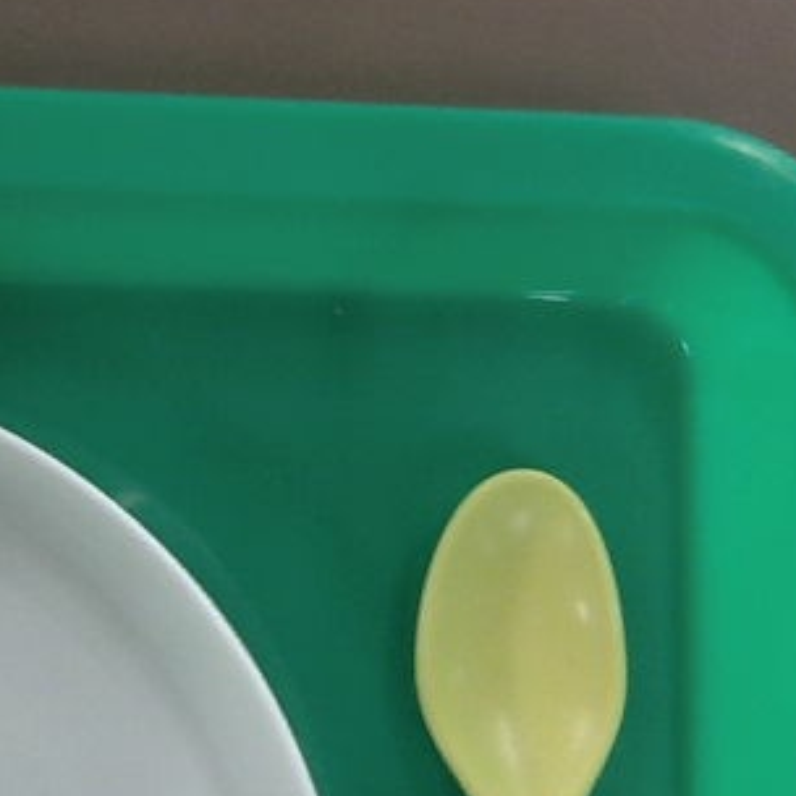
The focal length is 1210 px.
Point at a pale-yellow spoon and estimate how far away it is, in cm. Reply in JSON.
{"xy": [522, 671], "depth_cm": 20.1}
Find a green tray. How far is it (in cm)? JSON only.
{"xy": [284, 318], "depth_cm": 21.1}
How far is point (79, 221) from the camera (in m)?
0.194
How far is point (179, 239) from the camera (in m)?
0.199
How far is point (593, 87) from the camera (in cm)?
21.9
